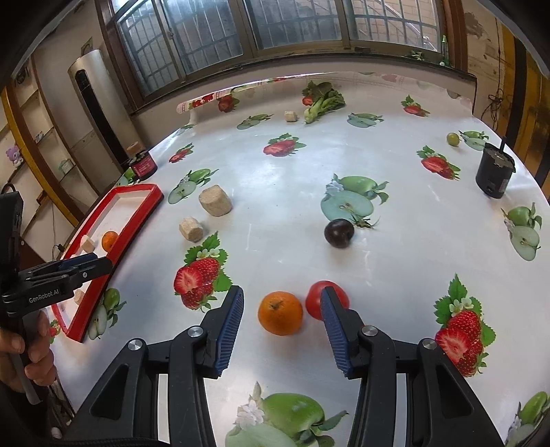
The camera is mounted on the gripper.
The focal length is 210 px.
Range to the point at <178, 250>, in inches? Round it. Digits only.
10

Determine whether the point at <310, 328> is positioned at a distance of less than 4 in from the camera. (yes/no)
No

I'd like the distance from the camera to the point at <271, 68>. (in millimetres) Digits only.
1010

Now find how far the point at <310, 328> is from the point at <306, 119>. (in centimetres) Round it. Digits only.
39

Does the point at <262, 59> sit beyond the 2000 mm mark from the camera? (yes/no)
No

